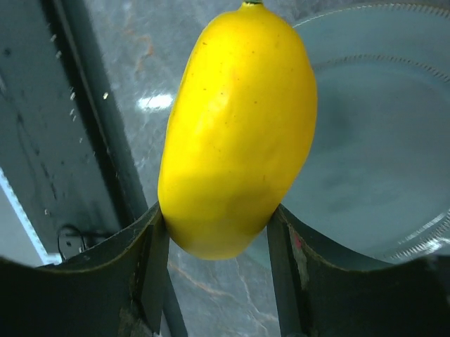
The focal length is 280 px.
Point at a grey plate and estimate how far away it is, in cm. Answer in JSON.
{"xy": [380, 140], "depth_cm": 18.6}
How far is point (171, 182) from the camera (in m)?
0.11
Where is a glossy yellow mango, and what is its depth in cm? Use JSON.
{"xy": [239, 126], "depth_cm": 9.3}
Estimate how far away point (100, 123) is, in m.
0.25
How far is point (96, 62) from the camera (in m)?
0.22
